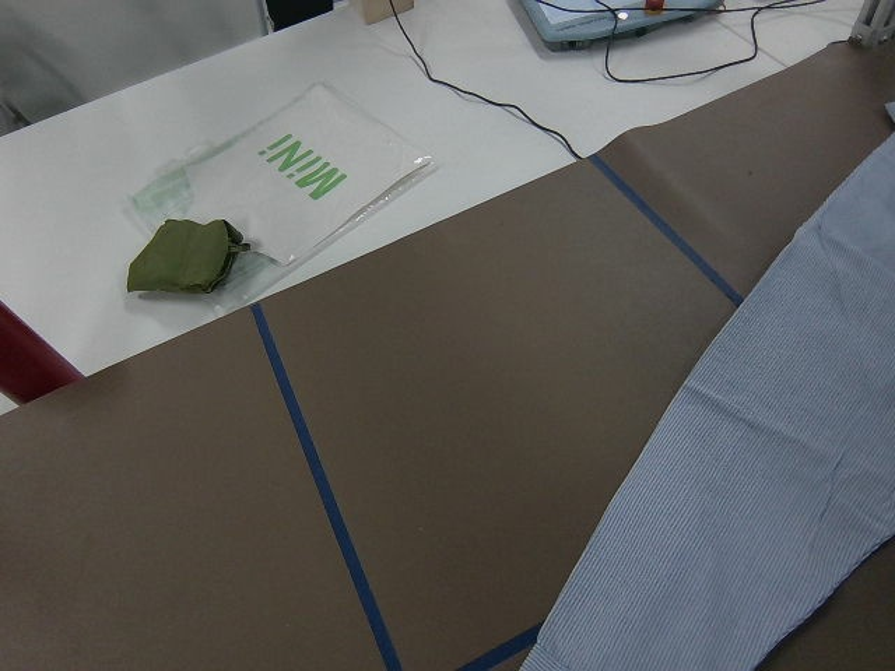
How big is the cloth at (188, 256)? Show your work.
Physical span: about 12.3 cm
Edges: (137, 256), (235, 256)
Span in the image = 235 - 137 = 98 px
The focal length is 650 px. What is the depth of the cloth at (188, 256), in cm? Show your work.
Distance from the camera = focal length * physical span / span in the image = 650 * 12.3 / 98 = 81.6 cm
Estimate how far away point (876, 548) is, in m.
0.457
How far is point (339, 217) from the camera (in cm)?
86.4
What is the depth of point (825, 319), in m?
0.567
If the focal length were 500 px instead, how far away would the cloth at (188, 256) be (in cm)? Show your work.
Distance from the camera = focal length * physical span / span in the image = 500 * 12.3 / 98 = 62.8 cm
